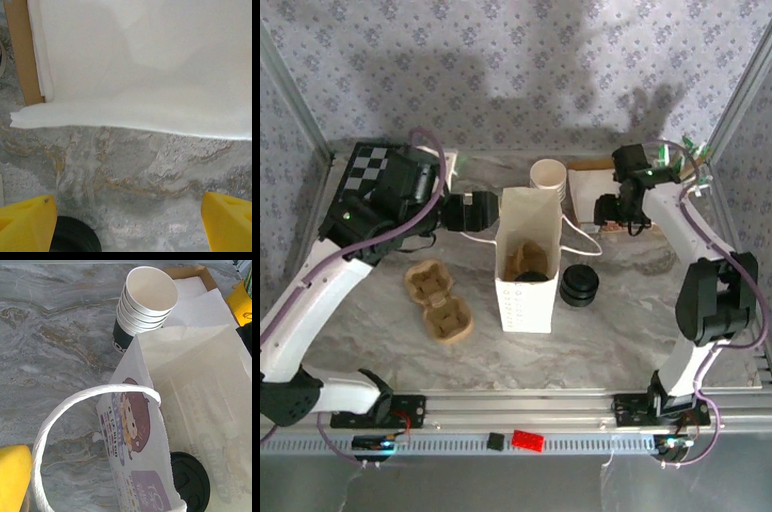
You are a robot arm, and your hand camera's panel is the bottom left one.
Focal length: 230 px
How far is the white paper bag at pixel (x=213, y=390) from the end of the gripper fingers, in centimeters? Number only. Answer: 21.5
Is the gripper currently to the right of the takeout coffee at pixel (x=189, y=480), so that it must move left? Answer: No.
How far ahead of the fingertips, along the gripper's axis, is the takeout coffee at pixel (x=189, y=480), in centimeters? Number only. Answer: 14.3
